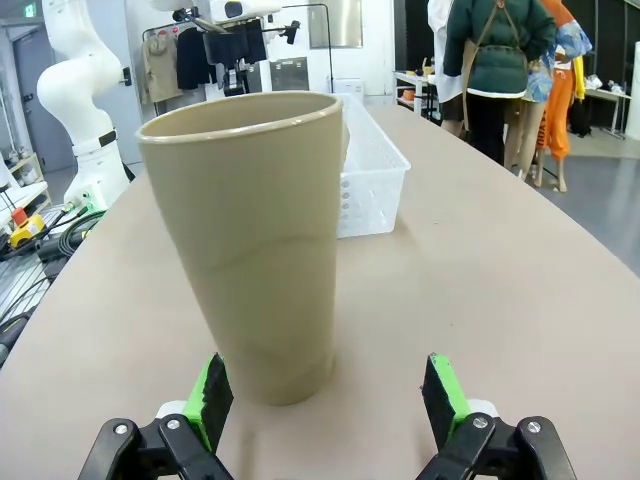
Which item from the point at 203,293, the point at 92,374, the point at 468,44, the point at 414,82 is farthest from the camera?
the point at 414,82

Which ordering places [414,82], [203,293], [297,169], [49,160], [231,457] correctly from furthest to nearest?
[49,160], [414,82], [231,457], [203,293], [297,169]

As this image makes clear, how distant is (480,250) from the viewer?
0.321 m

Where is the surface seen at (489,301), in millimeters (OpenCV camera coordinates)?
(131, 36, 263)

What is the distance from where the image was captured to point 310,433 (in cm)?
18.6

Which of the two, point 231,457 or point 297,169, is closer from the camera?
point 297,169

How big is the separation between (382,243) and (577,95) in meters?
2.600

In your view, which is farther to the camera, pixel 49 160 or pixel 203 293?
pixel 49 160

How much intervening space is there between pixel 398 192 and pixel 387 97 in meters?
4.053

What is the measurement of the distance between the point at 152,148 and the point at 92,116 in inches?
29.69

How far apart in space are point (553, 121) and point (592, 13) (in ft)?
10.894

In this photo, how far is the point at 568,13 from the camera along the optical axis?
1319mm

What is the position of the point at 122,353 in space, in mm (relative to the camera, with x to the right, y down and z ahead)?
(-150, 74, 239)

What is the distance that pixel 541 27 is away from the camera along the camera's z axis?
1.337 m

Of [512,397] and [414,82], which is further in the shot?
[414,82]

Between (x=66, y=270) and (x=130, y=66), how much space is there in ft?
11.815

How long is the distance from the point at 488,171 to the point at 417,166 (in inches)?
4.19

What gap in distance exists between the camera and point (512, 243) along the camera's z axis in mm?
327

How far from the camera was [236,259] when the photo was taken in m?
0.132

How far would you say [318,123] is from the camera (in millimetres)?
117

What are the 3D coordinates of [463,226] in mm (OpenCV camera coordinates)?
(147, -30, 358)

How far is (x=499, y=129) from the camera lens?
66.25 inches

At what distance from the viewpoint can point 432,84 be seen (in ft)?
8.055
